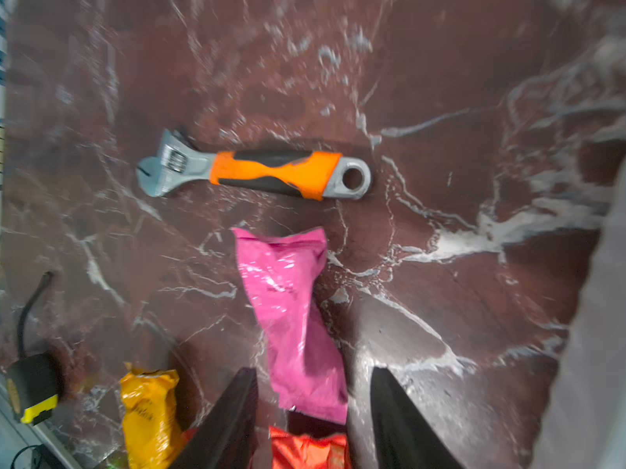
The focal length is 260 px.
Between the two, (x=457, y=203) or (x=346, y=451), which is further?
(x=346, y=451)

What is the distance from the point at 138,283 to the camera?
262mm

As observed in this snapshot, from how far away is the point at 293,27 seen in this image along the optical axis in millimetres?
175

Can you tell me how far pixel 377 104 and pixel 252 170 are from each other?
0.294ft

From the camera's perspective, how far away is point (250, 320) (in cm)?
21.0

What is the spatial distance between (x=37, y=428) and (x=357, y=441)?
0.477m

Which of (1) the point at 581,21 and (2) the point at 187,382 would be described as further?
(2) the point at 187,382

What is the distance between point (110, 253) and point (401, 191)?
292mm

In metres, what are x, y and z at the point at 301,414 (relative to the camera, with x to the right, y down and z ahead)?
(-0.008, 0.126, 0.200)

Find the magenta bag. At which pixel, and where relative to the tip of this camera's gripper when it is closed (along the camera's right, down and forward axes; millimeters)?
(292, 308), offset (-11, -12, 47)

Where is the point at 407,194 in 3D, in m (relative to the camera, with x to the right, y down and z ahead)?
(0.056, -0.022, 0.157)

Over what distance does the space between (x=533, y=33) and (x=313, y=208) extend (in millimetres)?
141

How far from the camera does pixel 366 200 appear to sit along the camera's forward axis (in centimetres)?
16.7

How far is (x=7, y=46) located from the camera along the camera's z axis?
0.322 meters

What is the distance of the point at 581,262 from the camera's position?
0.129 meters

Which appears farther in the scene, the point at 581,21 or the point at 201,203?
the point at 201,203

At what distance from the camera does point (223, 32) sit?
7.74 inches

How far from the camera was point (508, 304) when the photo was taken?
0.142 m
